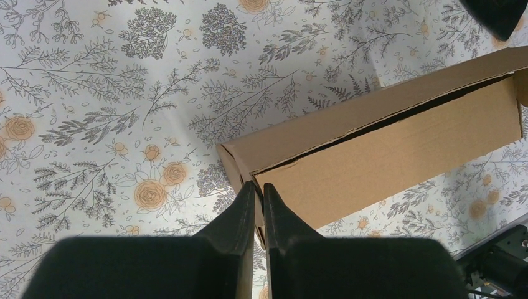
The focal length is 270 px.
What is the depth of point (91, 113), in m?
0.317
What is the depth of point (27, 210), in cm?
31.4
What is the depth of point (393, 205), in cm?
44.3
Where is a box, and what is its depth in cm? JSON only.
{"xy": [342, 157], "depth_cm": 19.4}
